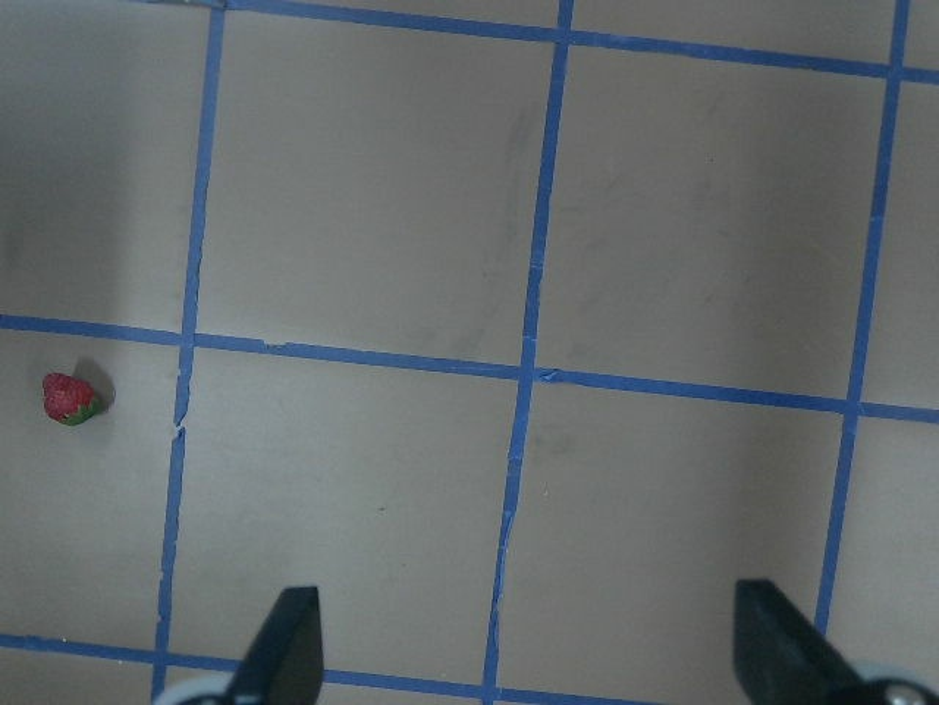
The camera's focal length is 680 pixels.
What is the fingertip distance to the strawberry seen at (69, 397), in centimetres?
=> The strawberry seen at (69, 397) is 41.3 cm away.
